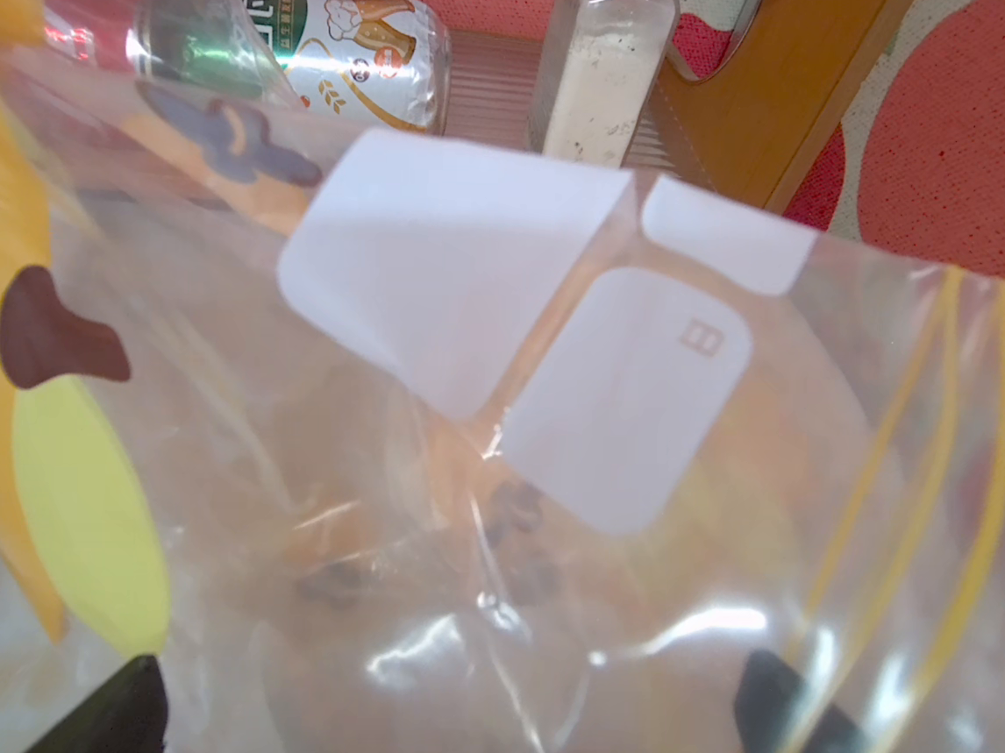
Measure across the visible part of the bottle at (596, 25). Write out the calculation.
True size ≈ 4.8 cm
Endpoints: (552, 13), (666, 45)
Apparent size = √((666 - 552)² + (45 - 13)²) = 118 px
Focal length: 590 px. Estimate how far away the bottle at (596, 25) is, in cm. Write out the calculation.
Depth = focal length × true size / apparent size = 590 × 4.8 / 118 = 24.0 cm
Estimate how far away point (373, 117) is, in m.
0.235
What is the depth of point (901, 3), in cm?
22.1
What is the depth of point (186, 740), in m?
0.133
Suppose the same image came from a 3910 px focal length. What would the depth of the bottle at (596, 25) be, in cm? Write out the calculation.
Depth = focal length × true size / apparent size = 3910 × 4.8 / 118 = 159.1 cm
